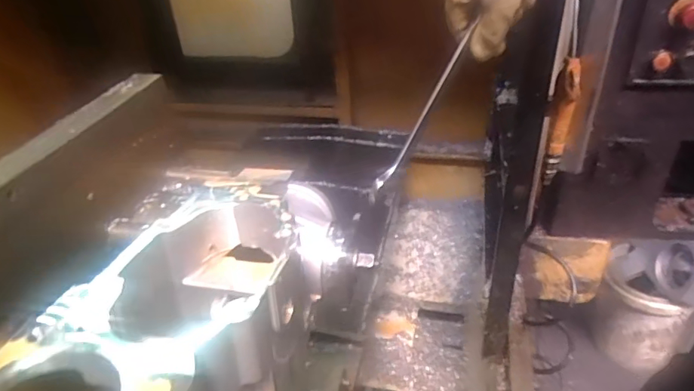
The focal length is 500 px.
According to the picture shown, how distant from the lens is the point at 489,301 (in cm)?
86.0

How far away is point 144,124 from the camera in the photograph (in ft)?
1.758

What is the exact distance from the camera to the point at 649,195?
0.949 m

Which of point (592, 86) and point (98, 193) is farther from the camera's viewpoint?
point (592, 86)

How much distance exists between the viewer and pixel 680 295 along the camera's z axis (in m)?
1.558

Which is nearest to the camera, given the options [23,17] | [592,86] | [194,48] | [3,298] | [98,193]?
[3,298]

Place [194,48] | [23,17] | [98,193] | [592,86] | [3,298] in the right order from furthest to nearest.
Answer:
[194,48] → [23,17] → [592,86] → [98,193] → [3,298]

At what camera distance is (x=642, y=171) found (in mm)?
936

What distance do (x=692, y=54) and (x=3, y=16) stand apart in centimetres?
184.5

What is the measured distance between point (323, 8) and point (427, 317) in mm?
1075

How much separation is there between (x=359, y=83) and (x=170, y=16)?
2.548ft

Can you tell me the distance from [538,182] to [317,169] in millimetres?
958

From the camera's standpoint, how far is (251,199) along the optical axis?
0.490m

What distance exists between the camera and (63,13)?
1.688 m

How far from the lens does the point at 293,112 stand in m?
1.848

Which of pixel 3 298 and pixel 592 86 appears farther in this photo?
pixel 592 86

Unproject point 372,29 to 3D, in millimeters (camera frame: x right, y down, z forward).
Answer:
(87, -573, 1721)

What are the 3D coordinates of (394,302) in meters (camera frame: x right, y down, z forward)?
(0.161, 0.360, 1.682)

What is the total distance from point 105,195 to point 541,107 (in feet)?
1.819

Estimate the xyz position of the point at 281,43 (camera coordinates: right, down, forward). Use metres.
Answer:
(-0.286, -0.667, 2.191)

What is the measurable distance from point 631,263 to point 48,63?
218.5 cm

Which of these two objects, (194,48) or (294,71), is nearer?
(294,71)

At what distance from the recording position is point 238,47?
213.9 cm
